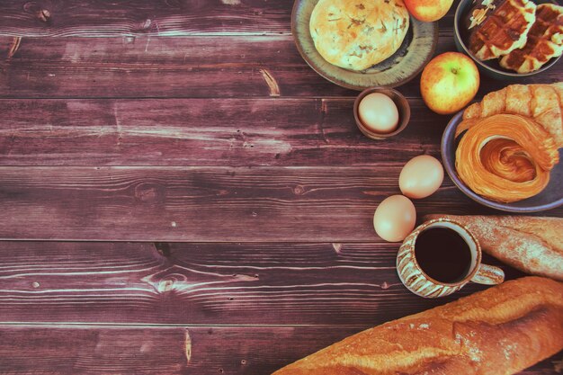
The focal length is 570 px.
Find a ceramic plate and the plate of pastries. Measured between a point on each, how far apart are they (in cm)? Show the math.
Ceramic plate: pixel (520, 206), depth ≈ 68.9 cm
Plate of pastries: pixel (509, 148), depth ≈ 68.3 cm
Offset in the image plane ≈ 7.0 cm
Depth offset = 68.9 − 68.3 = 0.6 cm
Distance = √(offset in the image plane² + depth offset²) = √(7.0² + 0.6²) = 7.0 cm
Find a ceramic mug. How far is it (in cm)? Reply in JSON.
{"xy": [432, 284], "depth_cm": 64.0}
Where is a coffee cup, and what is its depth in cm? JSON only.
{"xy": [442, 260], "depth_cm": 65.7}
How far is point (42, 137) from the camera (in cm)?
77.4
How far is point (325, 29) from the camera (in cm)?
72.0
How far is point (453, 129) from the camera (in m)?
0.706
